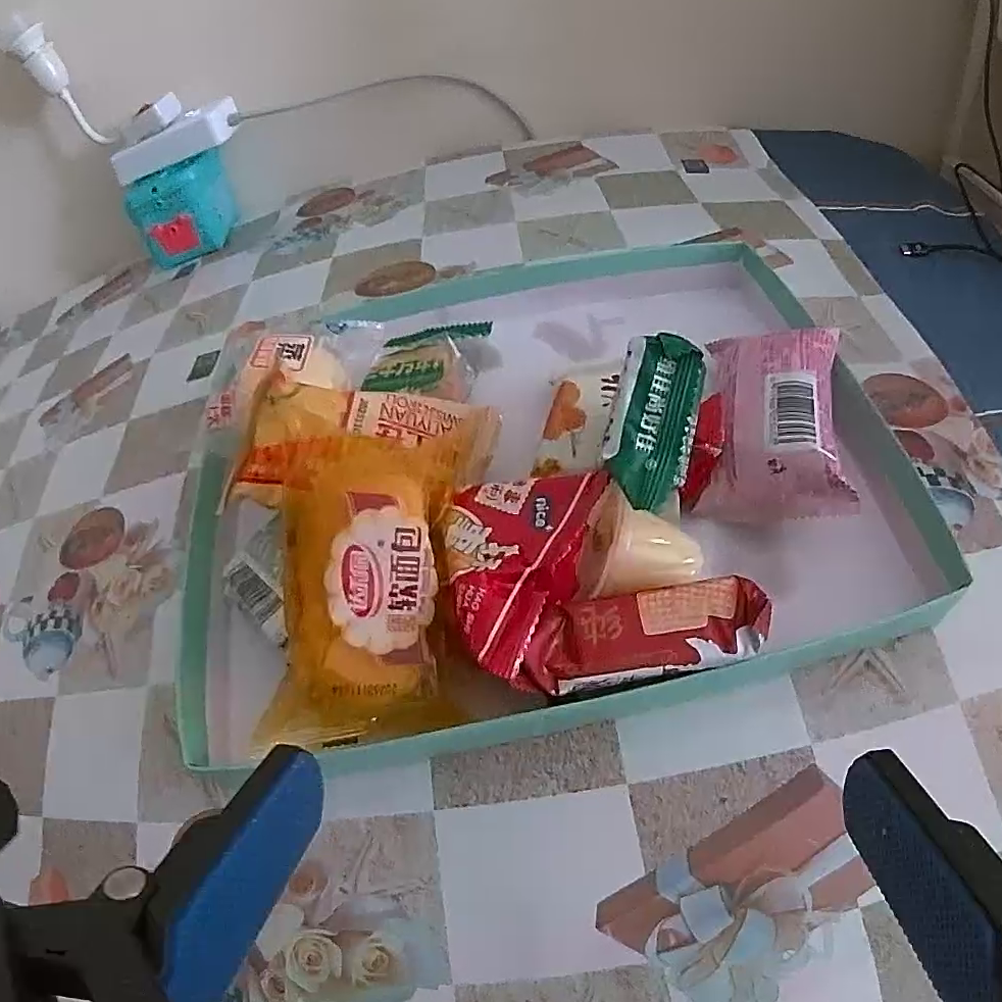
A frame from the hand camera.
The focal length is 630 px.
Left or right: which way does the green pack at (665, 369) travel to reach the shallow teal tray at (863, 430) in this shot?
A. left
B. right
B
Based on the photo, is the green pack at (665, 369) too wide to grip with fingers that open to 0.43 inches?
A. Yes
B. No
A
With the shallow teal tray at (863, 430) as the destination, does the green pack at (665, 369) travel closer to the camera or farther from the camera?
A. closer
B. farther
B
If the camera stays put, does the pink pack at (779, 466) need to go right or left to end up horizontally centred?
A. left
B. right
A
